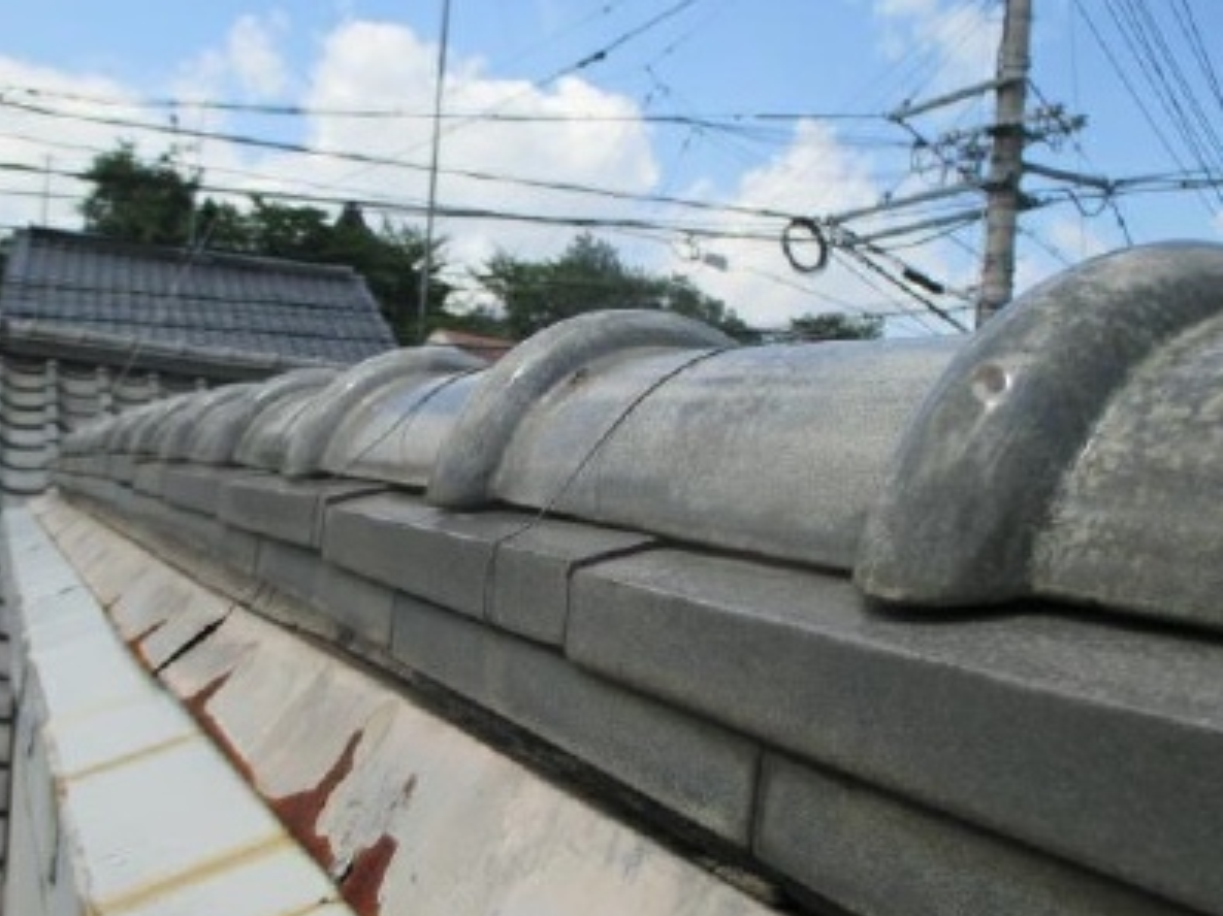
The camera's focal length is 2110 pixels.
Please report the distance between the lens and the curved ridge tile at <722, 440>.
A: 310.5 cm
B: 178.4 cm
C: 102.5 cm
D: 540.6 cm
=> C
